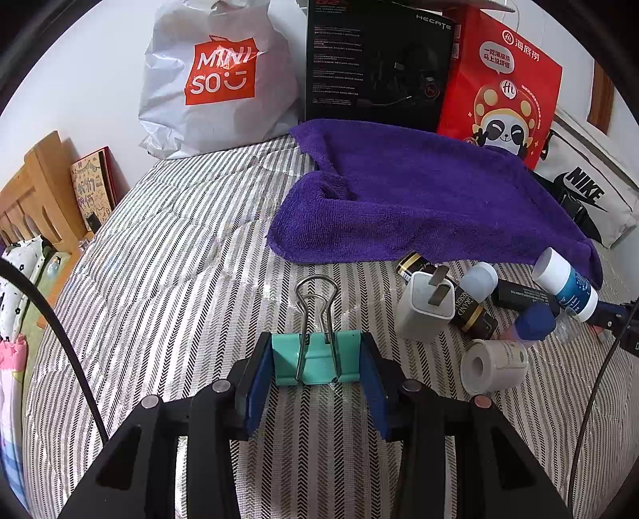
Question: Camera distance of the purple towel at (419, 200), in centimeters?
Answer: That's 20.9 cm.

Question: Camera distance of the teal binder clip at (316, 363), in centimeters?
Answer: That's 10.7 cm.

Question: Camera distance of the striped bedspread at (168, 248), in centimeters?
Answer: That's 17.1 cm.

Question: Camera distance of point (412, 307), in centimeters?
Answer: That's 11.1 cm.

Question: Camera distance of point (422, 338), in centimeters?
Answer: That's 12.3 cm.

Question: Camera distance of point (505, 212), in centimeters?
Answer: That's 21.3 cm.

